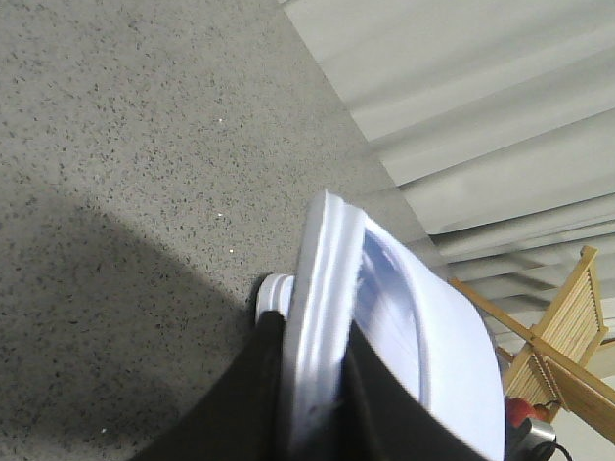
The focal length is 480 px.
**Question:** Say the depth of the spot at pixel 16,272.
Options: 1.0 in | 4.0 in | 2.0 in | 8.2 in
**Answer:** 8.2 in

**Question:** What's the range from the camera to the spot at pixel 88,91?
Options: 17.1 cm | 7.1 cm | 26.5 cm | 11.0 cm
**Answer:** 26.5 cm

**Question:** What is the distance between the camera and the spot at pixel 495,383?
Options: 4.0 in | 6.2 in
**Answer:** 6.2 in

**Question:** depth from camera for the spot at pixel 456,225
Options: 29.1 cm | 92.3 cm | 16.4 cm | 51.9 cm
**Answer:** 92.3 cm

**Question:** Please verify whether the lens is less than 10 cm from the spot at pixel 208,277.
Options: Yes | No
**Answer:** No

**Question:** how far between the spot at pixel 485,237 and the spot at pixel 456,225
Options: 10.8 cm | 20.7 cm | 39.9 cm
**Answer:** 10.8 cm

